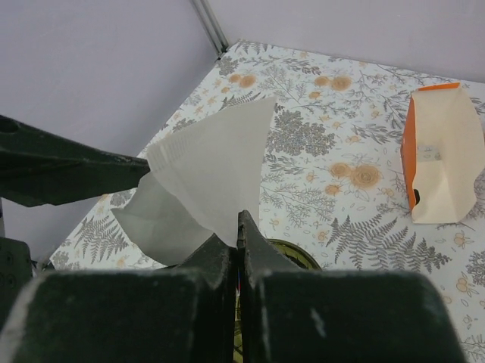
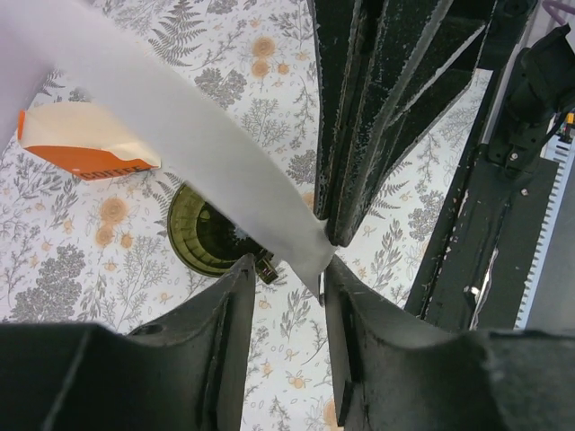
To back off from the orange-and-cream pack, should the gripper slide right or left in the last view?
Right
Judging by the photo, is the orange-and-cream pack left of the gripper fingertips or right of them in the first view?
Right
